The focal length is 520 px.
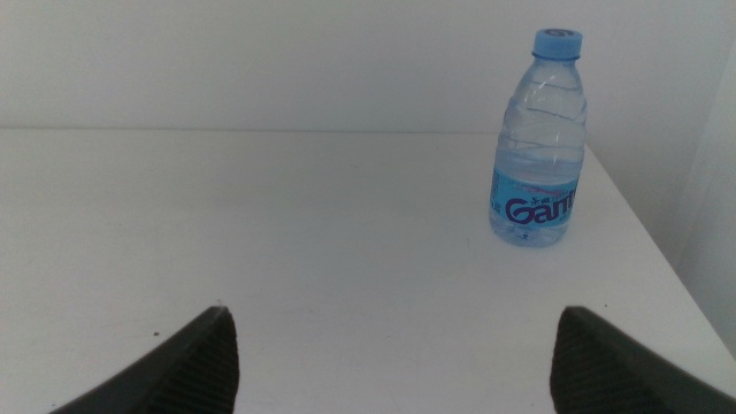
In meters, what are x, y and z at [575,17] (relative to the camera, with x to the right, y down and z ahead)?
(0.229, -0.204, 0.556)

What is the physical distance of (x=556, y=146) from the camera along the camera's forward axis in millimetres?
387

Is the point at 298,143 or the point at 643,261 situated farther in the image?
the point at 298,143

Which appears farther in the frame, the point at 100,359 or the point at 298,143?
the point at 298,143

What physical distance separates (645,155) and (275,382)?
538 mm

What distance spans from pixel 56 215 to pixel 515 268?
0.40m

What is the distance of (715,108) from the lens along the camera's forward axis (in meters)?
0.58

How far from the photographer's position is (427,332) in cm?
34.8

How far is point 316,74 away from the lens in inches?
23.65

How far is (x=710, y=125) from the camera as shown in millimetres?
594

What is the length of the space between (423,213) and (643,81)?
31.8 centimetres

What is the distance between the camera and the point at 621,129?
0.62m

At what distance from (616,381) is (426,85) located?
541 mm

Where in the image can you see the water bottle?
(541, 145)

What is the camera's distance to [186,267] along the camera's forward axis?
1.343 feet

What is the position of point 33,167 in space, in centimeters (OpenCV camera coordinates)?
(-34.9, -4.6, 55.8)

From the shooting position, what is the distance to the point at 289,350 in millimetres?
335

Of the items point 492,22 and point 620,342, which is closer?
point 620,342
